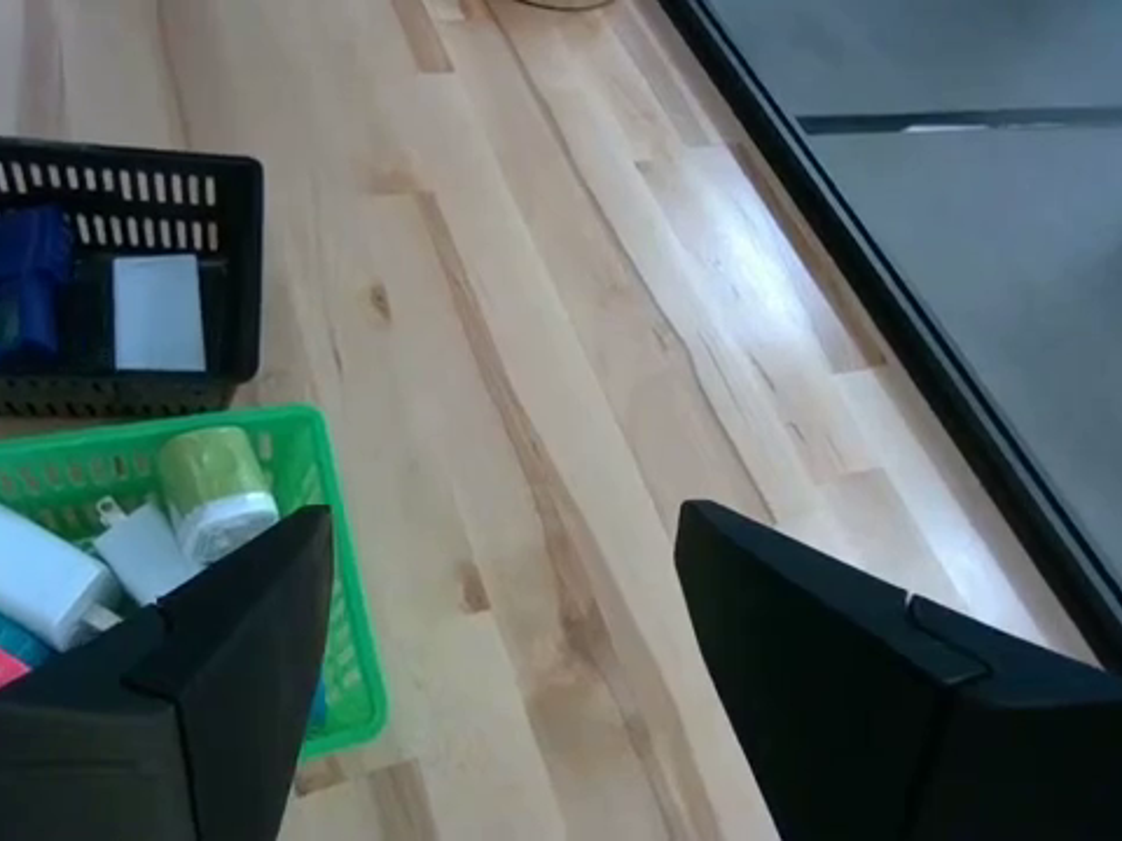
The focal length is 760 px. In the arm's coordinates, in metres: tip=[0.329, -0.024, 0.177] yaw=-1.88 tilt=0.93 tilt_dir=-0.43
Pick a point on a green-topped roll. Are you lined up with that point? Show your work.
Green-topped roll: pixel (218, 480)
Where the gripper would land, going straight down: (401, 751)
Offset right in the image ≈ -0.066 m
Offset up in the image ≈ 0.068 m
Image right, in the arm's axes = (cos(yaw), sin(yaw)) = (cos(-1.88), sin(-1.88)) = (-0.304, -0.953)
Image up, in the arm's axes = (-sin(yaw), cos(yaw)) = (0.953, -0.304)
Move = offset right × image right + offset up × image up = -0.066 × (-0.304, -0.953) + 0.068 × (0.953, -0.304) = (0.085, 0.042) m
New position = tip + move = (0.329, -0.024) + (0.085, 0.042) = (0.414, 0.018) m
Distance to move = √(0.085² + 0.042²) = 0.095 m
Lined up (within 0.02 m)? 0.095 ≥ 0.02, so no
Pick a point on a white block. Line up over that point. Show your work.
White block: pixel (157, 311)
Where the gripper would land, going straight down: (401, 751)
Offset right in the image ≈ -0.110 m
Offset up in the image ≈ 0.163 m
Image right, in the arm's axes = (cos(yaw), sin(yaw)) = (cos(-1.88), sin(-1.88)) = (-0.304, -0.953)
Image up, in the arm's axes = (-sin(yaw), cos(yaw)) = (0.953, -0.304)
Move = offset right × image right + offset up × image up = -0.110 × (-0.304, -0.953) + 0.163 × (0.953, -0.304) = (0.189, 0.055) m
New position = tip + move = (0.329, -0.024) + (0.189, 0.055) = (0.518, 0.031) m
Distance to move = √(0.189² + 0.055²) = 0.197 m
Lined up already (within 0.02 m)? 0.197 ≥ 0.02, so no
